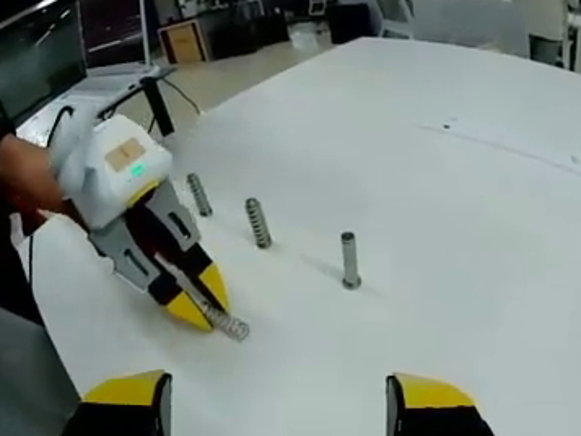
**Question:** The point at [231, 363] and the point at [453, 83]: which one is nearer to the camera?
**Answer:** point at [231, 363]

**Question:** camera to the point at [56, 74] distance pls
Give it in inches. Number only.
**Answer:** 173.4

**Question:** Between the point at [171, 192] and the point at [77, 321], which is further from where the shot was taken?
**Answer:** point at [77, 321]

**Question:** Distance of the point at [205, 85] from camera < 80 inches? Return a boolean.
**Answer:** false

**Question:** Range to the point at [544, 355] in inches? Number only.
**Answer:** 8.0

